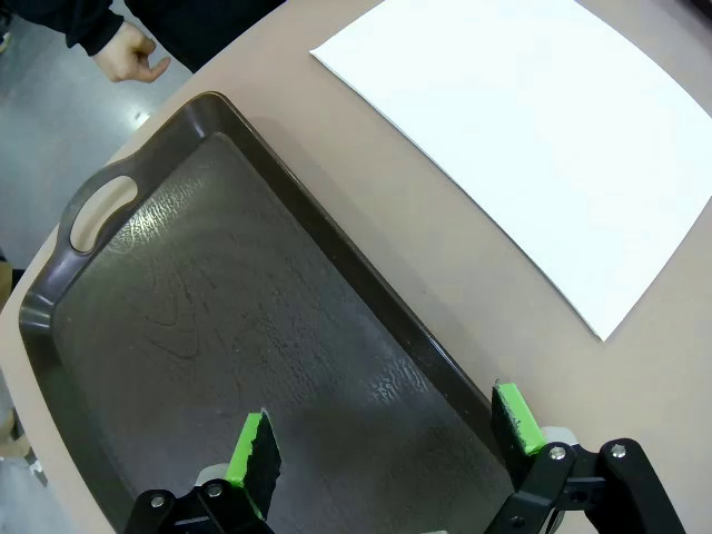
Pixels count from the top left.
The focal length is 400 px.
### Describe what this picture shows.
A robot's black gripper jaws with green pads reach over a dark tray and a blank white sheet on a beige table, with a person's hand near the table's edge.

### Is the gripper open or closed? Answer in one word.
Open

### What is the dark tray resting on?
A beige tabletop

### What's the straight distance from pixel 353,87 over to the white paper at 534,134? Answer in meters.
Roughly 0.13 m

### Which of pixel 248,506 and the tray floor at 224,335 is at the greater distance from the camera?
The tray floor at 224,335

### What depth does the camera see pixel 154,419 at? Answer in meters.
Roughly 0.26 m

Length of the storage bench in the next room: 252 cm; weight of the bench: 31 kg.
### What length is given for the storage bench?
252 cm

